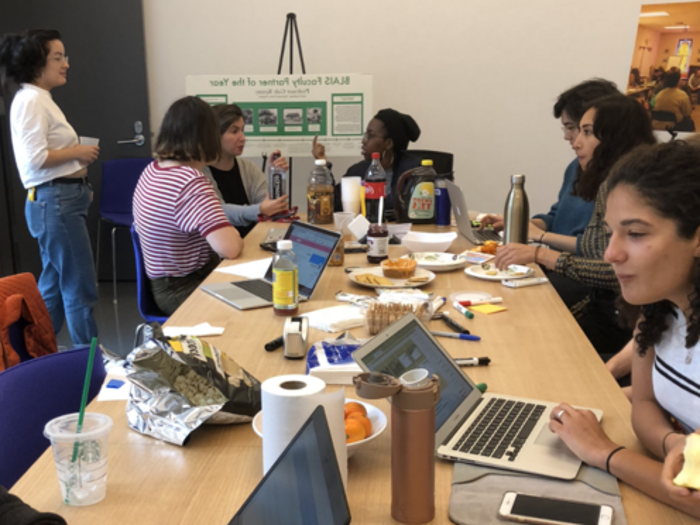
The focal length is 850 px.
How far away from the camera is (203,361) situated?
5.01 ft

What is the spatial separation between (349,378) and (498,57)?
4.32m

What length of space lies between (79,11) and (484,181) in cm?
285

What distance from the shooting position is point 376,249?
307 cm

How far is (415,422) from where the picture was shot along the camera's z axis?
3.82ft

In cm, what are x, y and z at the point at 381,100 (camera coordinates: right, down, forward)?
(21, -108, 577)

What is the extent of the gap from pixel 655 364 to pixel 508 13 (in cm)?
444

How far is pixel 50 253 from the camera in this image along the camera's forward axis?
13.8ft

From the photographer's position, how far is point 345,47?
18.7ft

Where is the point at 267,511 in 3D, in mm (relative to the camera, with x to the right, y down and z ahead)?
(-98, 295, 981)

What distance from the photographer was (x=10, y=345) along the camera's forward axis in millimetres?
2026

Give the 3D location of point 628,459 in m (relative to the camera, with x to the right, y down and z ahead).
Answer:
(0.43, 0.31, 1.31)

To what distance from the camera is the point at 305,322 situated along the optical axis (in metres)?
2.05

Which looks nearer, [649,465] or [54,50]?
[649,465]

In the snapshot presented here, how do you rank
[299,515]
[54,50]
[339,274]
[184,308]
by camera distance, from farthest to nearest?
[54,50] → [339,274] → [184,308] → [299,515]

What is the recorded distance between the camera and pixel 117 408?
5.42ft

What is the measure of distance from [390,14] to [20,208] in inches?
108

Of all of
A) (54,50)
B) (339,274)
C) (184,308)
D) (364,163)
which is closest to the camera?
(184,308)

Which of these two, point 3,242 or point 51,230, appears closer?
point 51,230

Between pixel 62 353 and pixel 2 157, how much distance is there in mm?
4081

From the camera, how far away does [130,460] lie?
1.41 metres

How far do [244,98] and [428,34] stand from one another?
4.25 feet

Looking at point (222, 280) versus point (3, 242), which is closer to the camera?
point (222, 280)
